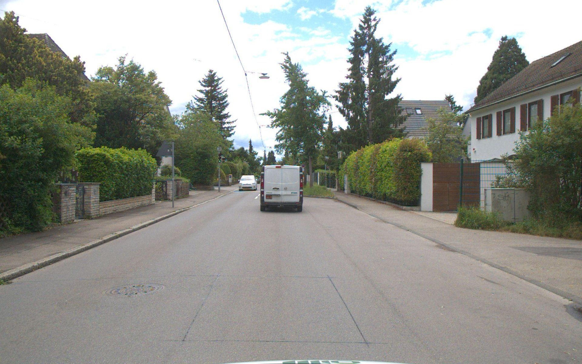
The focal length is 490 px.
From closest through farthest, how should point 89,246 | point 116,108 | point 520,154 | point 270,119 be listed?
point 89,246, point 520,154, point 116,108, point 270,119

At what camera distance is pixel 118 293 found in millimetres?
6507

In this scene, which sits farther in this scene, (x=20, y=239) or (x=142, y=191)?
(x=142, y=191)

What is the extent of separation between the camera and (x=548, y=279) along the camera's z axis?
757 cm

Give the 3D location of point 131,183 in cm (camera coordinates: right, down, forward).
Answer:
(-668, 16, 1991)

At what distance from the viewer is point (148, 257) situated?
9.43 meters

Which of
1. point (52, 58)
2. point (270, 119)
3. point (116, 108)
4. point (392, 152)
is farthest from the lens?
point (270, 119)

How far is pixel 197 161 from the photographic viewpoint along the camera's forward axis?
1837 inches

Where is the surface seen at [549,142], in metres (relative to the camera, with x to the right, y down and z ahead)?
(7.23, -0.98, 13.94)

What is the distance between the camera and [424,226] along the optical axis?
607 inches

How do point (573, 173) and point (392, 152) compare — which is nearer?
point (573, 173)

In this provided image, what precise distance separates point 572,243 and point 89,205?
14.3 m

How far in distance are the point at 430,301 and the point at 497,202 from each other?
31.8 ft

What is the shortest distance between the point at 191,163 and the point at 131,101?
14650mm

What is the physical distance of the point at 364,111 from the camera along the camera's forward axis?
147 feet

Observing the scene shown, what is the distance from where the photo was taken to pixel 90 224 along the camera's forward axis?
14782 millimetres

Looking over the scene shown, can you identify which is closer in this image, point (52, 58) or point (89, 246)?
point (89, 246)

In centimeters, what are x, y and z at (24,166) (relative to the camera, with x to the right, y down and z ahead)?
(-655, -28, 1180)

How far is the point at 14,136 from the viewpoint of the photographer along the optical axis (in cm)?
1108

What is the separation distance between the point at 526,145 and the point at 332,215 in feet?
26.0

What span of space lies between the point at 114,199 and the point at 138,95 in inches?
631

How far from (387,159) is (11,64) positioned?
1769cm

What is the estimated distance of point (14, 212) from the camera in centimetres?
1169
